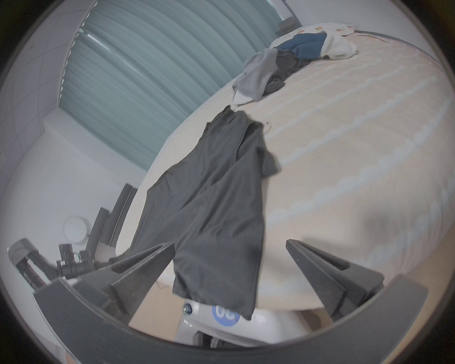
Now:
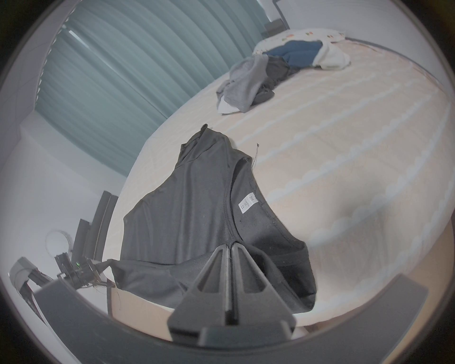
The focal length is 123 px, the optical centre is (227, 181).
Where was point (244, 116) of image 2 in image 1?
[257, 104]
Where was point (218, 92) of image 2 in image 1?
[234, 87]
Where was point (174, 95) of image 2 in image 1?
[195, 95]
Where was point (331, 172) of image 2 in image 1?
[335, 138]
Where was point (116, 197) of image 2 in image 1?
[136, 189]
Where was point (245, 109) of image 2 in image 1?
[257, 98]
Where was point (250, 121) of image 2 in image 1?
[262, 107]
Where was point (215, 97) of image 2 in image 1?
[232, 92]
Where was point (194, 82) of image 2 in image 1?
[214, 82]
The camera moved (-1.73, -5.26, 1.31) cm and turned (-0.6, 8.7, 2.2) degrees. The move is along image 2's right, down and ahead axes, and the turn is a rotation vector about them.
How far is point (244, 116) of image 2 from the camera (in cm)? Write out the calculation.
Same point in image 1: (257, 104)
Lens distortion: too large to triangulate
Depth by eye ≈ 31.9 cm
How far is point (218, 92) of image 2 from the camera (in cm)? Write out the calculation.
Same point in image 1: (234, 87)
Lens distortion: too large to triangulate
Depth by eye ≈ 42.2 cm
